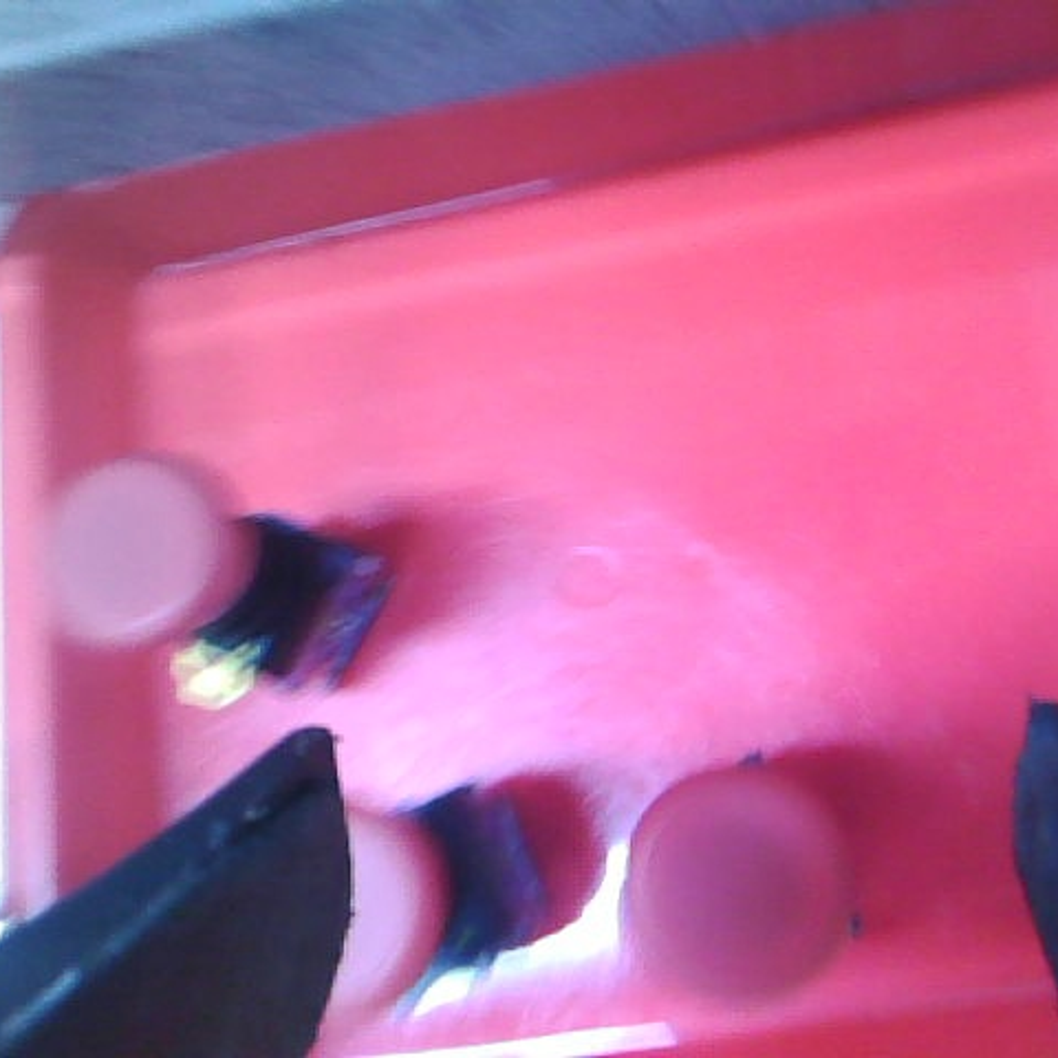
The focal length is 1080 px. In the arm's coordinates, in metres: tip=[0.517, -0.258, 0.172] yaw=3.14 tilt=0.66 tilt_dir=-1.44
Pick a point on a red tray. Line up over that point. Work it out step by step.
Red tray: pixel (823, 446)
Spot straight below the gripper: (738, 814)
Error right in the image ≈ 0.020 m
Error up in the image ≈ 0.087 m
Image right, in the arm's axes = (cos(yaw), sin(yaw)) = (cos(3.14), sin(3.14)) = (-1.000, 0.002)
Image up, in the arm's axes = (-sin(yaw), cos(yaw)) = (-0.002, -1.000)
Move = error right × image right + error up × image up = 0.020 × (-1.000, 0.002) + 0.087 × (-0.002, -1.000) = (-0.020, -0.087) m
Goal = tip + move = (0.517, -0.258) + (-0.020, -0.087) = (0.497, -0.345) m
Length of the move = √((-0.020)² + (-0.087)²) = 0.089 m
Already lined up (within 0.02 m)? 0.089 ≥ 0.02, so no
